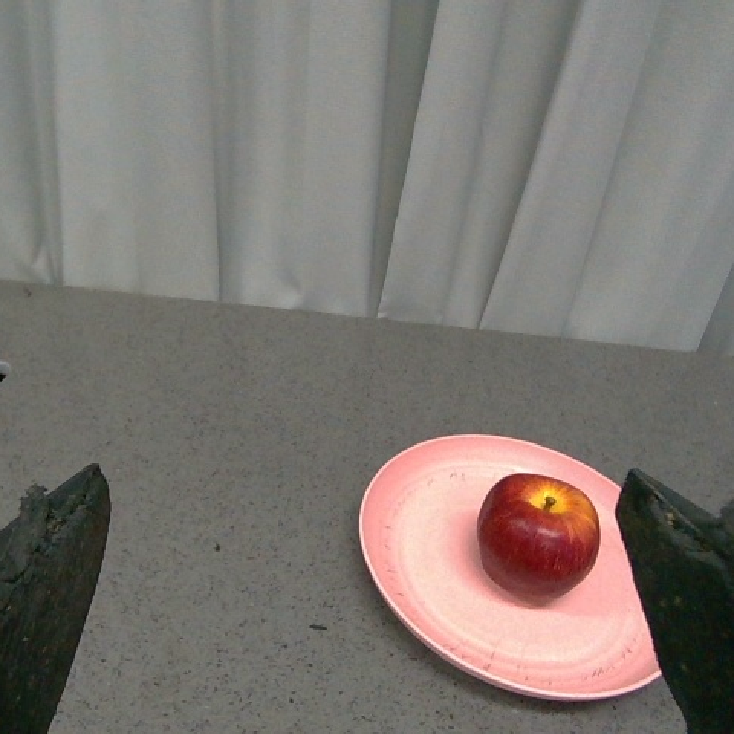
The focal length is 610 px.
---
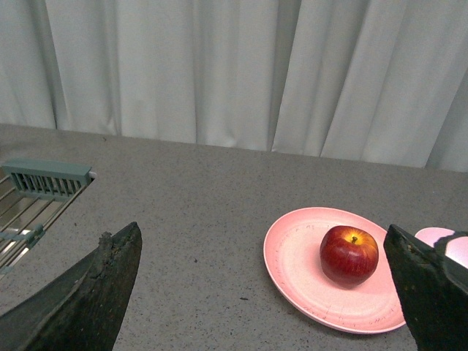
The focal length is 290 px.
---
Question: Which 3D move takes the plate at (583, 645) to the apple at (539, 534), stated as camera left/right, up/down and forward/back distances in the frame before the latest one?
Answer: left: 0.033m; up: 0.075m; back: 0.010m

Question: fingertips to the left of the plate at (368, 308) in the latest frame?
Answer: yes

